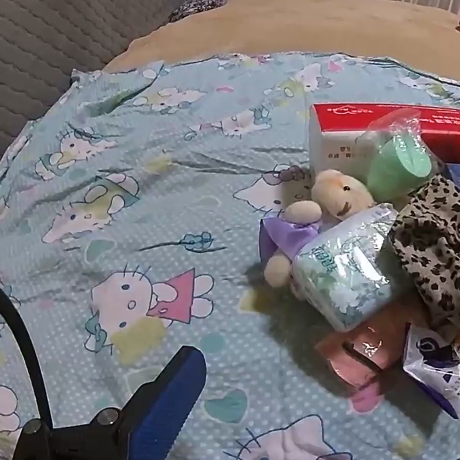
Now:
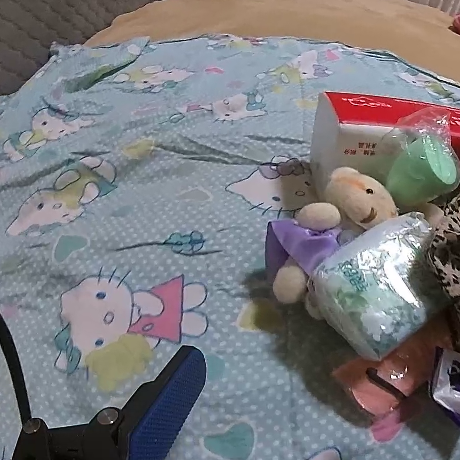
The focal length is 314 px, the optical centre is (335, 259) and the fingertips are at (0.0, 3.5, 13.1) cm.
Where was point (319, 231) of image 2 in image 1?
[303, 224]
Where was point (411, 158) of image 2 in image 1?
[383, 156]
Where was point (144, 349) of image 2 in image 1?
[159, 329]
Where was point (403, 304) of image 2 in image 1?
[368, 281]
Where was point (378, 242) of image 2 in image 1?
[347, 230]
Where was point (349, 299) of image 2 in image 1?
[321, 278]
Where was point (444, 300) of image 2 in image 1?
[406, 278]
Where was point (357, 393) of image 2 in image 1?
[335, 364]
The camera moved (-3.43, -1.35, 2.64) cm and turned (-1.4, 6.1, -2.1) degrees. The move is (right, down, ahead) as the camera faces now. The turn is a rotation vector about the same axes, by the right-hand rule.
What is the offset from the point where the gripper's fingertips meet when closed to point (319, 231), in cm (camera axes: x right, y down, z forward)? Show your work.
In image 1: (303, 224)
Lens distortion: small
Without the rotation = (303, 224) rotated by (1.4, -6.1, 2.1) degrees = (270, 214)
Shift in x = 270 − 319 = -49 px
Pixels from centre = 270 − 335 = -65 px
Depth = (focal length × move right − pixels from centre × move ahead) ÷ shift = (314 × (-3.43) − (-65) × 2.64) ÷ (-49) = (-1077.02 − (-171.6)) ÷ (-49) = -905.42 ÷ (-49) = 18.5 cm
Right of the camera = (x − centre x) × depth ÷ focal length = (319 − 335) × 18.5 ÷ 314 = -0.9 cm
Down from the camera = (y − centre y) × depth ÷ focal length = (231 − 259) × 18.5 ÷ 314 = -1.6 cm
Offset = (right, down, depth) − fingertips = (-0.9, -1.6, 18.5) − (0.0, 3.5, 13.1) = (-0.9, -5.1, 5.4) cm
If I closed now, would that point be between the fingertips? no
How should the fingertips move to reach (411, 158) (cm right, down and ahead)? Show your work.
In image 1: (383, 156)
Lens distortion: small
Without the rotation = (383, 156) rotated by (1.4, -6.1, 2.1) degrees = (353, 150)
Shift in x = 353 − 411 = -58 px
Pixels from centre = 353 − 335 = 18 px
Depth = (focal length × move right − pixels from centre × move ahead) ÷ shift = (314 × (-3.43) − 18 × 2.64) ÷ (-58) = (-1077.02 − 47.52) ÷ (-58) = -1124.54 ÷ (-58) = 19.4 cm
Right of the camera ≈ 5.0 cm
Down from the camera ≈ -6.7 cm
Offset = (right, down, depth) − fingertips = (5.0, -6.7, 19.4) − (0.0, 3.5, 13.1) = (5.0, -10.2, 6.3) cm
If I closed now, would that point be between the fingertips? no
